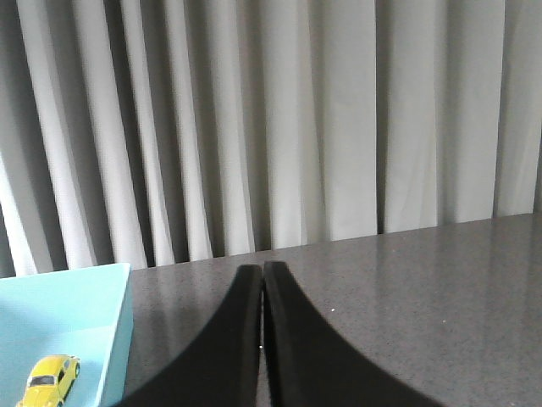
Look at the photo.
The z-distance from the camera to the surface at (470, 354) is 54.3 cm.
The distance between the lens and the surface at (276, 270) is 10.7 cm.
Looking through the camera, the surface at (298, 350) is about 7.2 cm away.
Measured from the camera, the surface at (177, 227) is 88.4 cm away.
